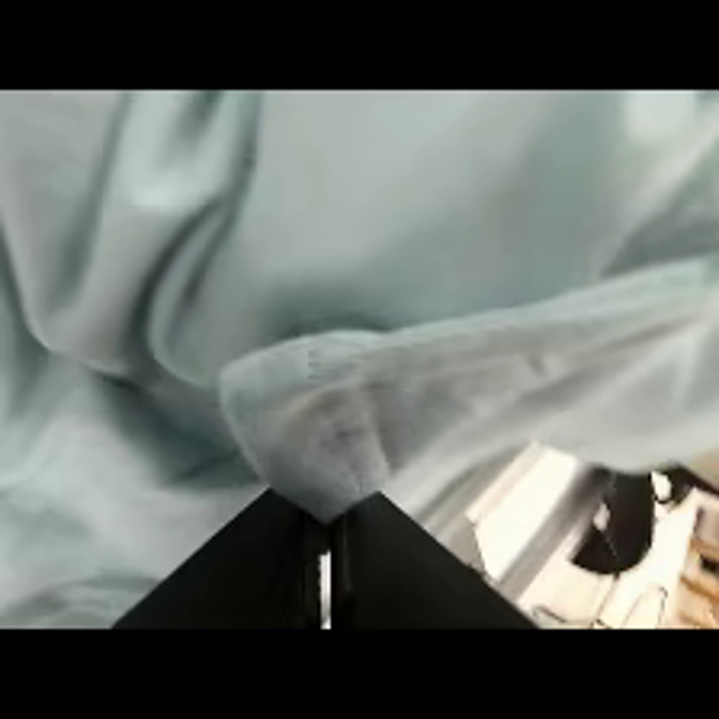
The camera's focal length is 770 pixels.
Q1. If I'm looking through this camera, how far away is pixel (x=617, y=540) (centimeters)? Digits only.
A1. 65.6

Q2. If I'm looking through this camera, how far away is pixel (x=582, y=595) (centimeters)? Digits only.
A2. 63.1

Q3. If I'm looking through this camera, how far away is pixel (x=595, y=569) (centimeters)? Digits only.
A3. 62.9

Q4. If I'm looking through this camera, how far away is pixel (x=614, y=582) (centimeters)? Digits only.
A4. 70.8

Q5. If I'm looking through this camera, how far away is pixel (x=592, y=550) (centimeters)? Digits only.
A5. 61.2

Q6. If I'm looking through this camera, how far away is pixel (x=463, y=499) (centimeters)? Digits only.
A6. 39.3

